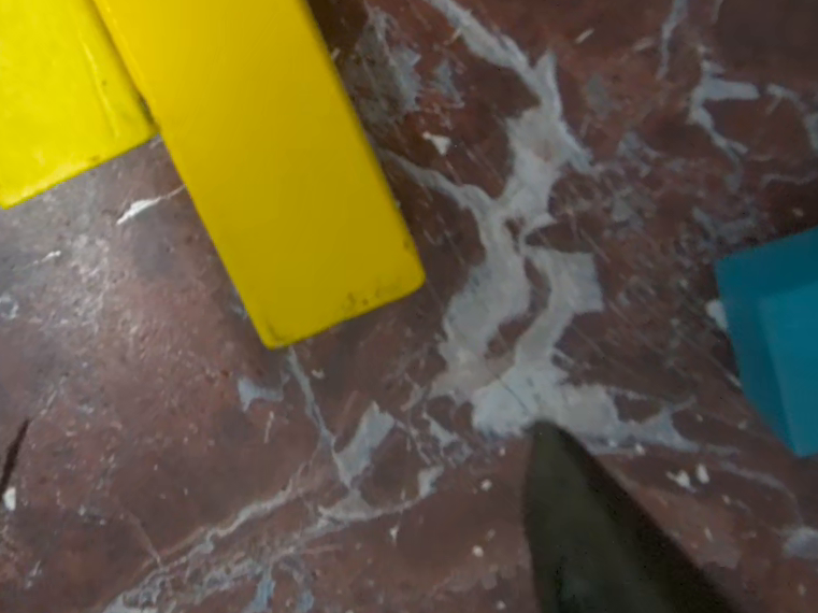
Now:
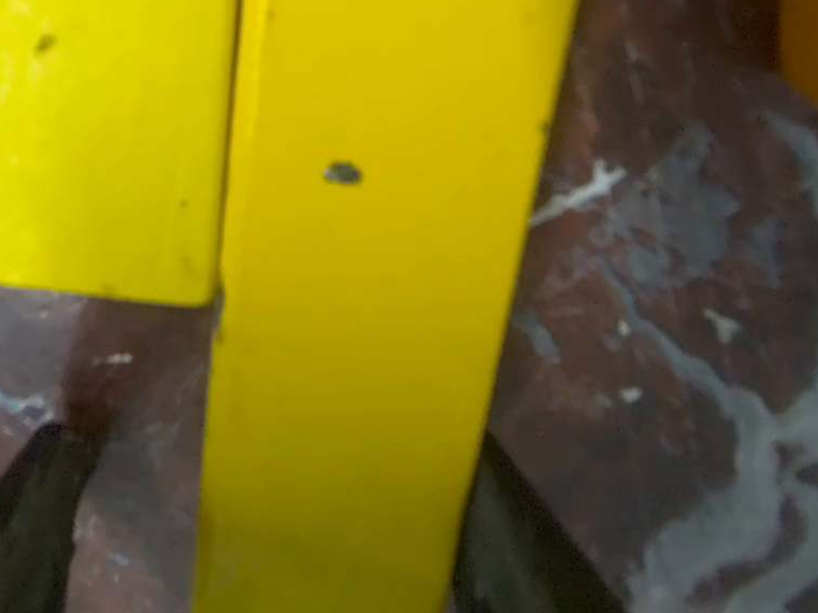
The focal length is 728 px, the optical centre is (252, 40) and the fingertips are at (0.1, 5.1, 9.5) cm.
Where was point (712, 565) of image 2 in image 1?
[493, 324]
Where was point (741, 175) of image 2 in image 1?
[413, 35]
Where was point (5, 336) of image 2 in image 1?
out of view
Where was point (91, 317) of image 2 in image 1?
[28, 227]
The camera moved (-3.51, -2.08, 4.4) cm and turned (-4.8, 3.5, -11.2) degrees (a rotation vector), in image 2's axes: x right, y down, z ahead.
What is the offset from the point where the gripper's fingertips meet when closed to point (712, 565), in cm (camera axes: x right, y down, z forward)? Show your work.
Match in image 1: (493, 324)
Lens distortion: small
With the camera's turn undone = (493, 324) rotated by (4.8, -3.5, 11.2) degrees = (388, 287)
Parallax in x = 388 - 712 = -324 px
Pixels from centre = 388 - 252 = 136 px
Depth = (focal length * move right - pixels from centre * move ahead) / parallax = (728 * (-3.51) - 136 * 4.4) / (-324) = (-2555.28 - 598.4) / (-324) = -3153.68 / (-324) = 9.7 cm
Right of the camera ≈ 6.2 cm
Down from the camera ≈ 6.6 cm
Offset = (right, down, depth) - fingertips = (6.2, 6.6, 9.7) - (0.1, 5.1, 9.5) = (6.1, 1.5, 0.2) cm
Between the fingers? no
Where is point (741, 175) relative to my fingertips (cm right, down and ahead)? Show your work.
Match in image 1: (413, 35)
Lens distortion: small
With the camera's turn undone = (413, 35) rotated by (4.8, -3.5, 11.2) degrees = (371, 1)
Parallax in x = 371 - 741 = -370 px
Pixels from centre = 371 - 252 = 119 px
Depth = (focal length * move right - pixels from centre * move ahead) / parallax = (728 * (-3.51) - 119 * 4.4) / (-370) = (-2555.28 - 523.6) / (-370) = -3078.88 / (-370) = 8.3 cm
Right of the camera = (x - centre x) * depth / focal length = (741 - 252) * 8.3 / 728 = 5.6 cm
Down from the camera = (y - centre y) * depth / focal length = (175 - 40) * 8.3 / 728 = 1.5 cm
Offset = (right, down, depth) - fingertips = (5.6, 1.5, 8.3) - (0.1, 5.1, 9.5) = (5.5, -3.6, -1.2) cm
Between the fingers? no
